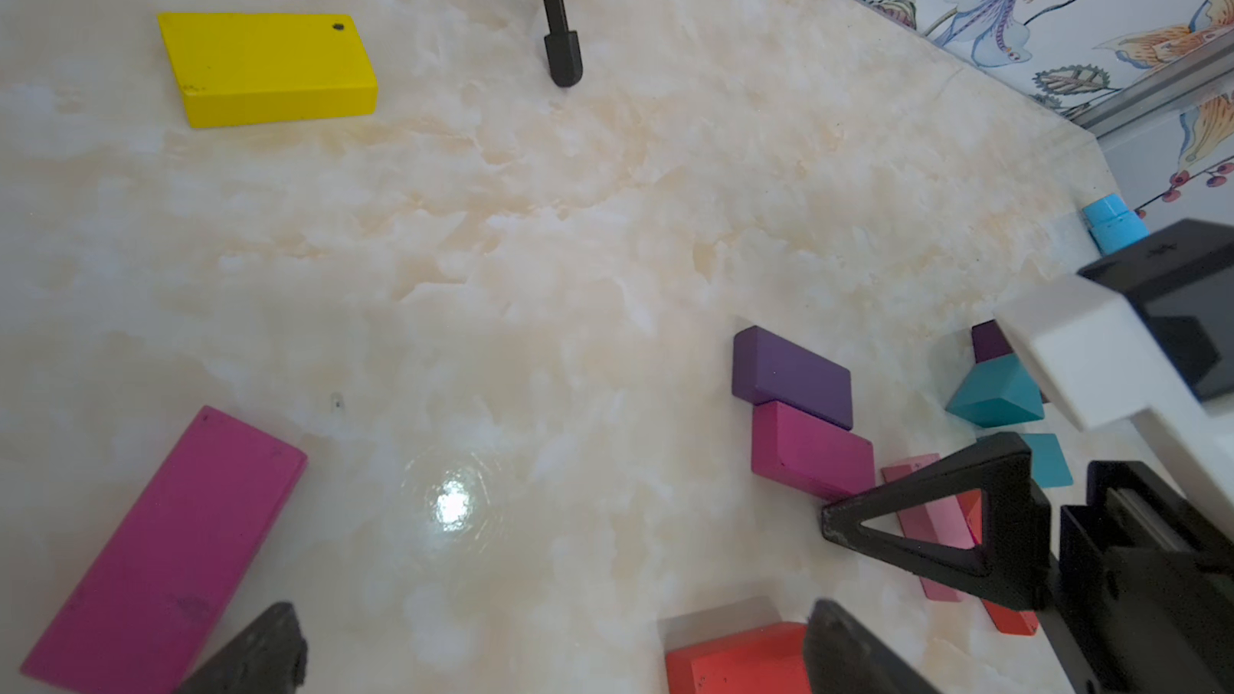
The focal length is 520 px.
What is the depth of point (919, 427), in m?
0.29
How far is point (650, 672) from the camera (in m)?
0.18
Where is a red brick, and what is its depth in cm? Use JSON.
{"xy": [734, 689], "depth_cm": 17.2}
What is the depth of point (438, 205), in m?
0.20
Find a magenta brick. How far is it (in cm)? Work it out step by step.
Position in the image: (166, 558)
Opposite edges: (116, 530), (226, 607)
Span in the image = sqrt((226 - 116)^2 + (607 - 530)^2) = 134 px
Physical span: about 3.0 cm
Depth = focal length * physical span / span in the image = 520 * 3.0 / 134 = 11.6 cm
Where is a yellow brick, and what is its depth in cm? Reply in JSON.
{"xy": [267, 67], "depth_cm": 16.8}
